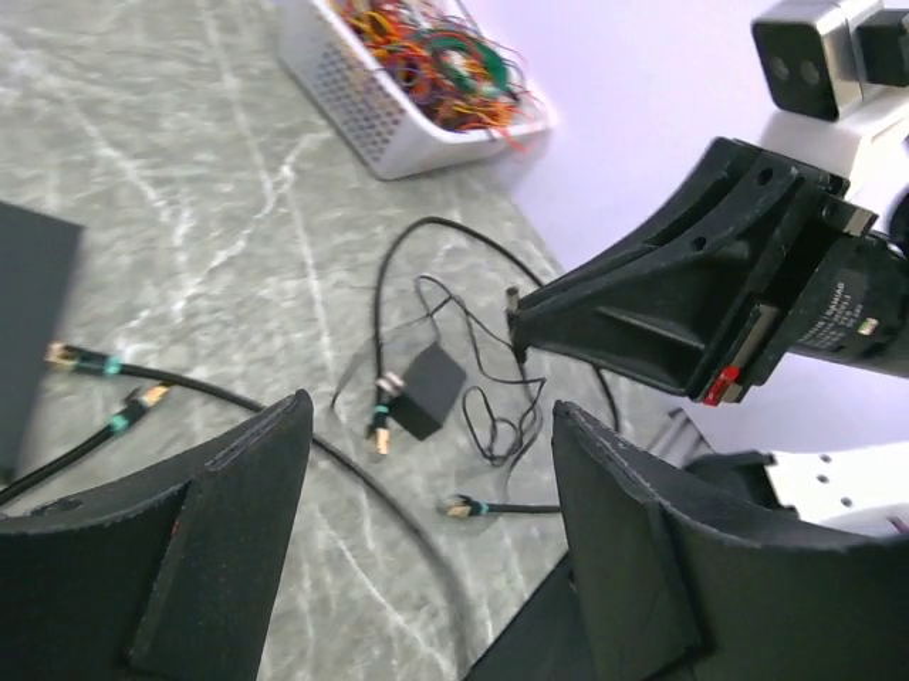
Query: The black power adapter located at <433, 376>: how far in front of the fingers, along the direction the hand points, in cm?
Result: 18.8 centimeters.
